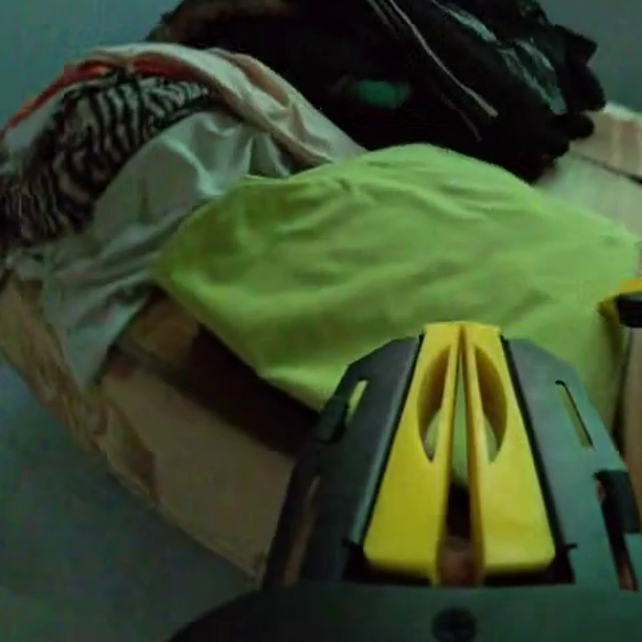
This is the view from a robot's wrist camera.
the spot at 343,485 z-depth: 7 centimetres.
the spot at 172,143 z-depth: 42 centimetres.
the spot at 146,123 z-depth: 41 centimetres.
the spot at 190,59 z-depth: 43 centimetres.
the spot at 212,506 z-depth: 28 centimetres.
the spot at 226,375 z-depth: 36 centimetres.
